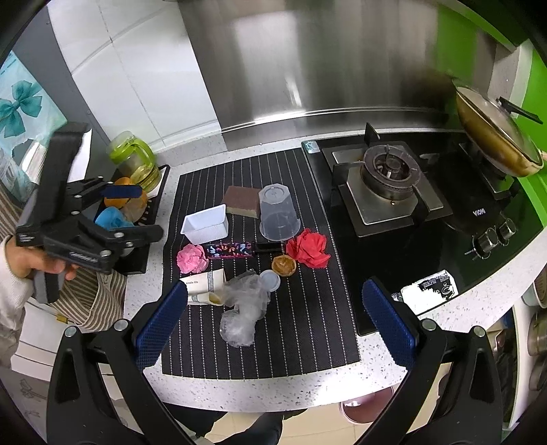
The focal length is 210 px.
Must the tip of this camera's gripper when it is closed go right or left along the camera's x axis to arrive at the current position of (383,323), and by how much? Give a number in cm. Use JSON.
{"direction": "right", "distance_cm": 5.0}

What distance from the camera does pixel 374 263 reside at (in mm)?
289

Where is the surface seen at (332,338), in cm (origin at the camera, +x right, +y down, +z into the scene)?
(8.0, 15.8, 24.6)

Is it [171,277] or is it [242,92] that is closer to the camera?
[171,277]

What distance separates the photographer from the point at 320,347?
24.3 cm

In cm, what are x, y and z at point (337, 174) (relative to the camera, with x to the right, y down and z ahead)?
(11.0, -8.1, 34.5)

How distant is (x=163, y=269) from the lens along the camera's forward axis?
13.51 inches

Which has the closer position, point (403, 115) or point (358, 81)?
point (358, 81)

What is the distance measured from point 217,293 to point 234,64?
1.378ft

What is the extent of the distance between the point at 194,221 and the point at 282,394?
31.9cm

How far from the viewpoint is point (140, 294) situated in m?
0.32

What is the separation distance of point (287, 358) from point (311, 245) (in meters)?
0.16

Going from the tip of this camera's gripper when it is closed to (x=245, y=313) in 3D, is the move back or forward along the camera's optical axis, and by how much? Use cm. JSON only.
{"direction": "forward", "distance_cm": 12.5}

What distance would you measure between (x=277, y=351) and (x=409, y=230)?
0.28 m

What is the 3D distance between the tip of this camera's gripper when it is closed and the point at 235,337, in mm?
159

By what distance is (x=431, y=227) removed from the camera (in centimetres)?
29.7

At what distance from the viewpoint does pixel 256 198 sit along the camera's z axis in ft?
1.20

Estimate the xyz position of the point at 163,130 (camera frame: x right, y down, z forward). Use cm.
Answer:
(-26.5, -22.0, 42.4)

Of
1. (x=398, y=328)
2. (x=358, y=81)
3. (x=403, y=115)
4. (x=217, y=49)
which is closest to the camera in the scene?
(x=398, y=328)

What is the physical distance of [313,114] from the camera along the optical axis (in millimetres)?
437

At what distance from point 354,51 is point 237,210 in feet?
1.37

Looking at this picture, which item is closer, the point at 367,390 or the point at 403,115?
the point at 367,390

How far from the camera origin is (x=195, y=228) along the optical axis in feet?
1.22

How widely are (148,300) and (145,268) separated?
6.8 centimetres

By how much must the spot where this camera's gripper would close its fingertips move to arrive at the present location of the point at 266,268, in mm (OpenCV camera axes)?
(-12, 35, 191)

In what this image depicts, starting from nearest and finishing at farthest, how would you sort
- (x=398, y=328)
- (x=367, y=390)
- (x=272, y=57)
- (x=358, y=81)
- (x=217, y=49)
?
(x=398, y=328) → (x=367, y=390) → (x=217, y=49) → (x=272, y=57) → (x=358, y=81)

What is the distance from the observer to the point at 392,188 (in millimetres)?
314
